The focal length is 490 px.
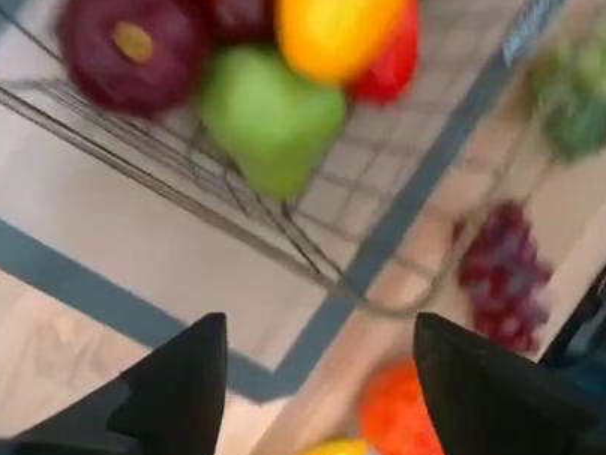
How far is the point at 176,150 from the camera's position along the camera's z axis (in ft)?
0.94

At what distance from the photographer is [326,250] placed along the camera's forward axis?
0.34 meters

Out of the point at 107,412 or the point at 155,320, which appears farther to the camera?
the point at 155,320

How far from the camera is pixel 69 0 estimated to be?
0.20m

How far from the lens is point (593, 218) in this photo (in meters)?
0.42

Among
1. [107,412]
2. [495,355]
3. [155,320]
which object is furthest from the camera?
[155,320]

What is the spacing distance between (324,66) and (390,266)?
0.19m

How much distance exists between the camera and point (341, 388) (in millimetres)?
358

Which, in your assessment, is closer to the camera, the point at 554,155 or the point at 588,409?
the point at 588,409

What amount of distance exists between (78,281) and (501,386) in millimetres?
263

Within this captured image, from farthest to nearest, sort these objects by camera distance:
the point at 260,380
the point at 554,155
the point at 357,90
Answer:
the point at 554,155, the point at 260,380, the point at 357,90

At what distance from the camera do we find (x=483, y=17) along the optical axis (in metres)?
0.35

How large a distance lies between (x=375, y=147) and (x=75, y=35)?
202 millimetres

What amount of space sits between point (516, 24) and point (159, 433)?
383mm

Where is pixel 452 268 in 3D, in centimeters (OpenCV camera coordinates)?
(11.2, 3.1, 37.2)

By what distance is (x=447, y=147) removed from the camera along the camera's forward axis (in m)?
0.36

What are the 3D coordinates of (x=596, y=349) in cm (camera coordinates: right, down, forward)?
(24.4, 10.2, 41.2)

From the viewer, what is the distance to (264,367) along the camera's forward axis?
13.11 inches

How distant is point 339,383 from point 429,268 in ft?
0.36

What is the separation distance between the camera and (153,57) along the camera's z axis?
0.657 feet

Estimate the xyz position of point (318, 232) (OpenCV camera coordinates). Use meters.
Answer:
(0.010, 0.003, 0.332)

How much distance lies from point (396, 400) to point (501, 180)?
0.594 ft

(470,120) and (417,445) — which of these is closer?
(417,445)
